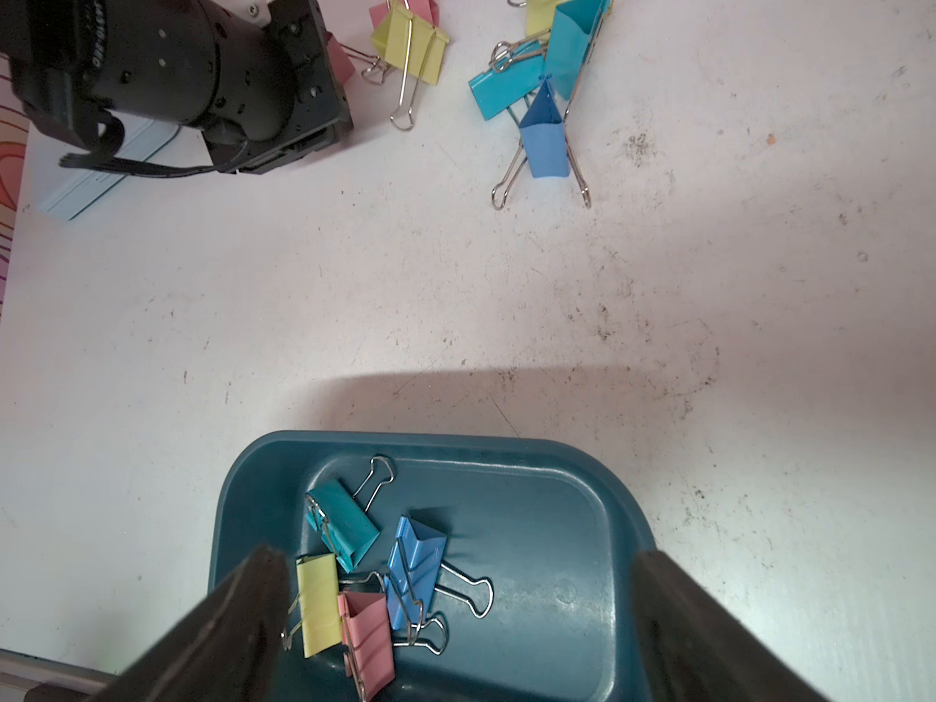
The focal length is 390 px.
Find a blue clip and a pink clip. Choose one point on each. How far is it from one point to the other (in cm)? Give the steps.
Blue clip: pixel (540, 125), depth ≈ 23.1 cm
Pink clip: pixel (365, 622), depth ≈ 24.7 cm
Gap in the image plane ≈ 30.2 cm
Depth gap = 24.7 - 23.1 = 1.6 cm
Straight-line distance = √(gap in the image plane² + depth gap²) = √(30.2² + 1.6²) = 30.2 cm
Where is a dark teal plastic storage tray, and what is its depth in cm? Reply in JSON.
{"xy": [544, 525], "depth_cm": 23.6}
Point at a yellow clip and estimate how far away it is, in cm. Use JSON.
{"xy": [388, 37], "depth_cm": 27.9}
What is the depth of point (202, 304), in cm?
35.9
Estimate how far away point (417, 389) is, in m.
0.277
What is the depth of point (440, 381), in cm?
27.2
